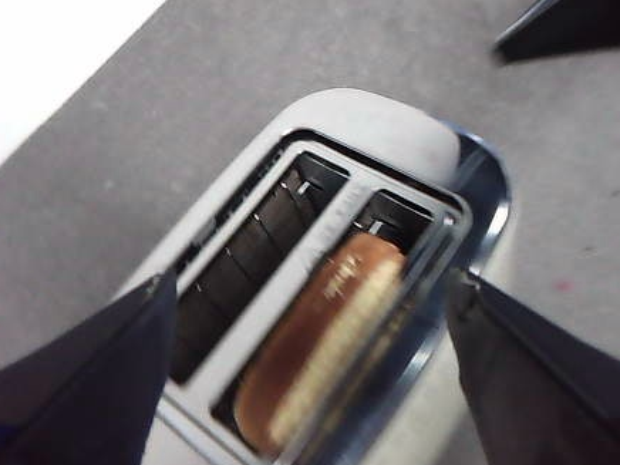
> Planning a pinch grasp on the bread: how wide is it? Report lengths in cm.
about 3.6cm
> Estimate the real-world distance between the bread at pixel (296, 369) and the toaster at pixel (350, 162). Report lengths in cm.
about 12.0cm
> Depth reading at the toaster at pixel (350, 162)? Report lengths in cm.
about 35.9cm
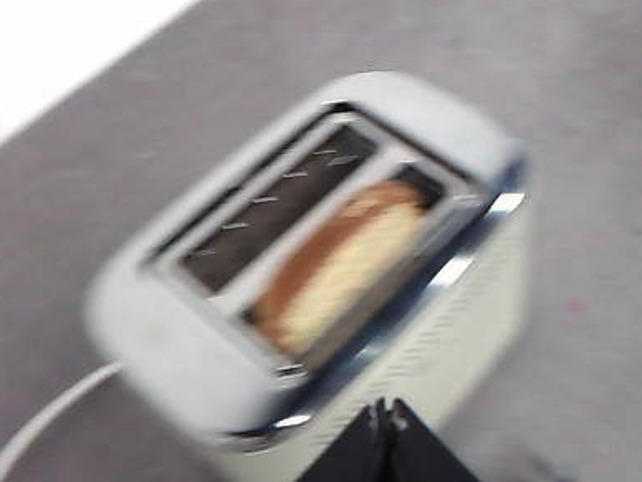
> Planning a pinch grasp on the toaster: how wide is it? Report lengths in cm.
about 24.9cm
> Estimate the real-world distance between the bread at pixel (368, 234) and the toaster at pixel (258, 380). Report lengths in cm.
about 9.1cm
> Depth reading at the bread? Report lengths in cm.
about 37.7cm
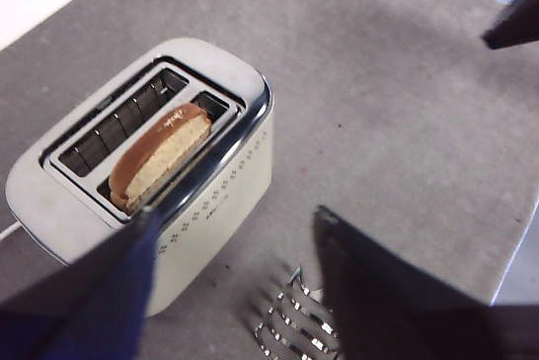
> Estimate the real-world distance between the toaster at pixel (56, 187) and the bread at pixel (171, 140). Report lengths in cm.
about 11.2cm
> Depth reading at the toaster? Report lengths in cm.
about 39.0cm
